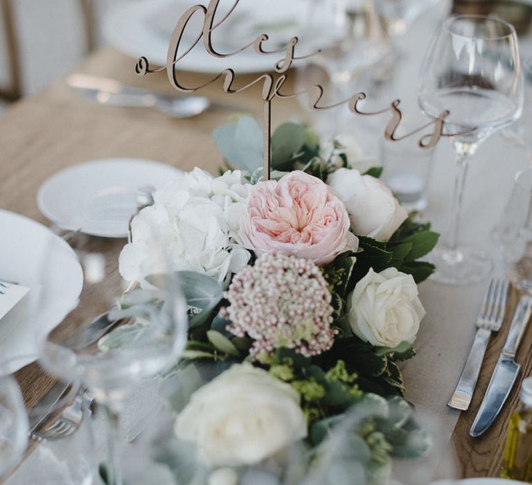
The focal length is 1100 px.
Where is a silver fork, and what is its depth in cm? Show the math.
Position in the image: (481, 341)
Endpoints: (457, 408), (503, 280)
Size in pixels = sqrt((503 - 457)^2 + (408 - 280)^2) = 136 px
Real size: about 10.4 cm
Depth = focal length * real size / size in pixels = 1100 * 10.4 / 136 = 84.1 cm
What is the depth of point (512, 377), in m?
0.795
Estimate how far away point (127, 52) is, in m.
1.267
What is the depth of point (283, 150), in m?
0.865
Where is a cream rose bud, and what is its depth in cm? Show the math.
Position in the image: (242, 418)
Endpoints: (175, 430), (300, 407)
Size in pixels = sqrt((300 - 175)^2 + (430 - 407)^2) = 127 px
Real size: about 7.2 cm
Depth = focal length * real size / size in pixels = 1100 * 7.2 / 127 = 62.4 cm
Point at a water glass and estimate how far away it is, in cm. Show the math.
Position in the image: (472, 115)
Endpoints: (456, 283), (476, 17)
Size in pixels = sqrt((476 - 456)^2 + (283 - 17)^2) = 267 px
Real size: about 21.8 cm
Depth = focal length * real size / size in pixels = 1100 * 21.8 / 267 = 89.8 cm
